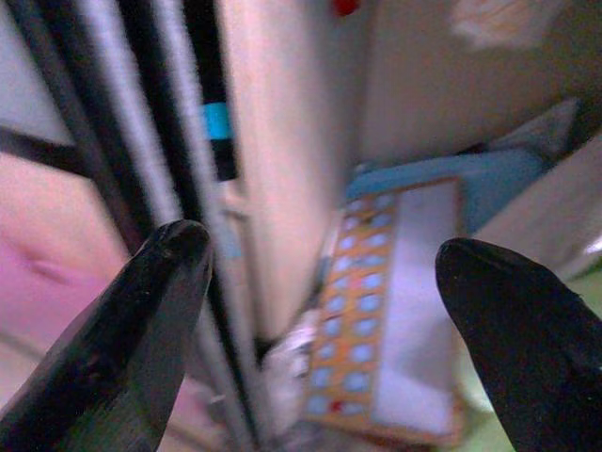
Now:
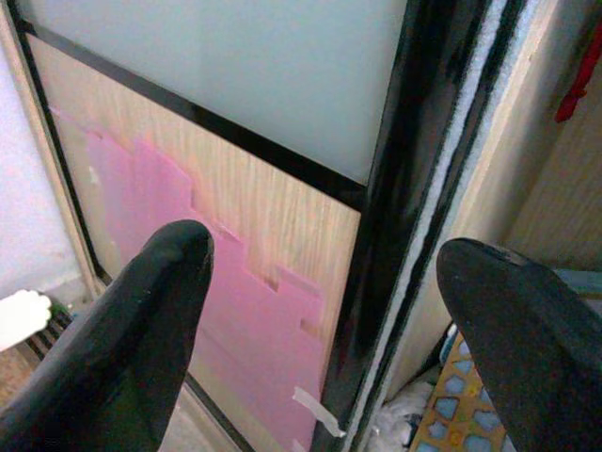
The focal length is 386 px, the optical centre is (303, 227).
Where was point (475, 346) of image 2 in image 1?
on the gripper
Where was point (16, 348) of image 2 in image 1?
out of view
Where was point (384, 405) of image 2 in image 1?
[277, 345]
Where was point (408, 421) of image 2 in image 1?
[302, 351]
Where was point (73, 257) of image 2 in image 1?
out of view
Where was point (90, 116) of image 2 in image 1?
out of view
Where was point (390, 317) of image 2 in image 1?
hidden
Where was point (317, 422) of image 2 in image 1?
[194, 395]
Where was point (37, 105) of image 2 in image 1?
out of view
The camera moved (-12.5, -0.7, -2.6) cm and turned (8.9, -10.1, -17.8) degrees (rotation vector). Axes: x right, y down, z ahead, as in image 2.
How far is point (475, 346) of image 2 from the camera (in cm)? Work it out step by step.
In image 1: it moves with the camera, so can't triangulate
Depth by eye: about 8.6 cm
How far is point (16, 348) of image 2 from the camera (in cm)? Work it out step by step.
In image 1: out of view, so can't triangulate
Depth by eye: about 83.9 cm
